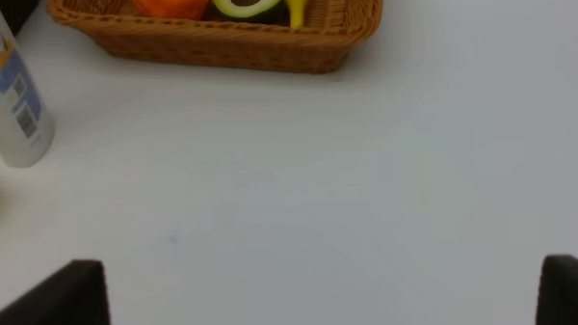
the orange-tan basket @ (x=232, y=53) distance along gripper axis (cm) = 43
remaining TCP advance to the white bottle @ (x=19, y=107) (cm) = 33
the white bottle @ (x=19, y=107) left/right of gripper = left
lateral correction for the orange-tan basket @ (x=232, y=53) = left
